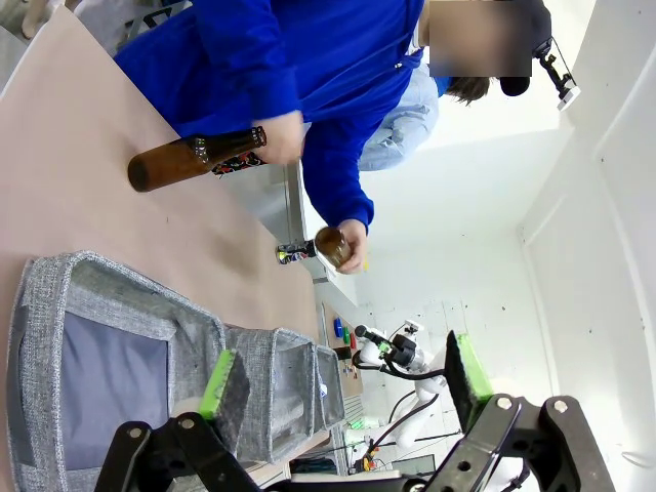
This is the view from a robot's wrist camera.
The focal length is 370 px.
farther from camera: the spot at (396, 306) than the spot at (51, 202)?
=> yes
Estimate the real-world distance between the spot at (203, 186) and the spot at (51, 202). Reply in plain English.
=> I get 369 mm.
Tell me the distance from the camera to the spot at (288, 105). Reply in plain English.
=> I'd say 468 mm.
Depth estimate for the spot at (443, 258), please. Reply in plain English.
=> Looks like 3855 mm.
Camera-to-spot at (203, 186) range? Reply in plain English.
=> It's roughly 658 mm from the lens.
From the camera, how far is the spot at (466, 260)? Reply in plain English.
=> Maybe 3757 mm.
